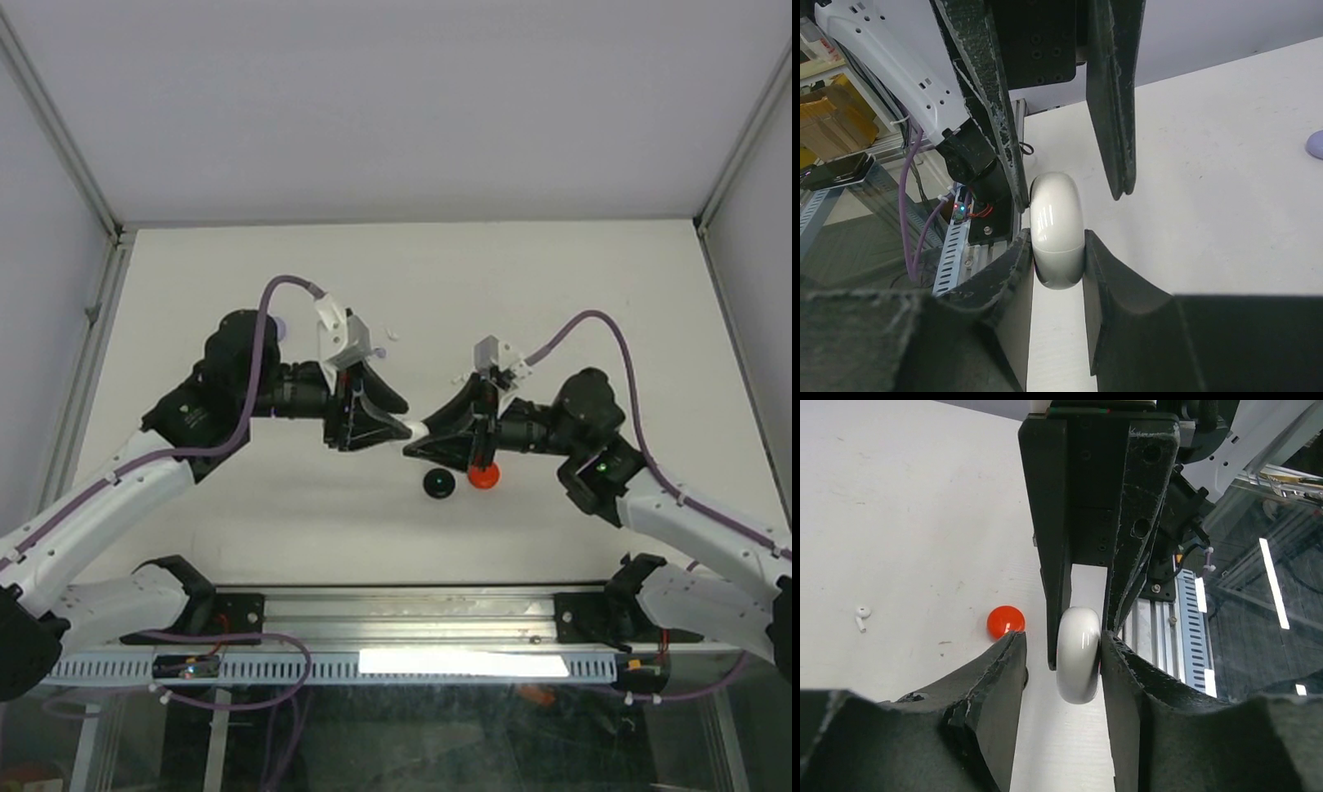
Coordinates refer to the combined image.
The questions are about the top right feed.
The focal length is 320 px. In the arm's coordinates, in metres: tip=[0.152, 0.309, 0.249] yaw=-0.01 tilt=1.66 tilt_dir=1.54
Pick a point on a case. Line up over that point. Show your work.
Case: pixel (1058, 233)
Spot straight below the gripper: (1059, 235)
Error right in the picture ≈ 0.008 m
Error up in the picture ≈ -0.022 m
Picture right, in the arm's axes = (cos(yaw), sin(yaw)) = (cos(-0.01), sin(-0.01)) = (1.000, -0.010)
Picture up, in the arm's axes = (-sin(yaw), cos(yaw)) = (0.010, 1.000)
Move = error right × picture right + error up × picture up = 0.008 × (1.000, -0.010) + (-0.022) × (0.010, 1.000) = (0.008, -0.022) m
Target = tip + move = (0.152, 0.309) + (0.008, -0.022) = (0.160, 0.287) m
Distance to move = √(0.008² + (-0.022)²) = 0.023 m
Already lined up (within 0.02 m)? 0.023 ≥ 0.02, so no
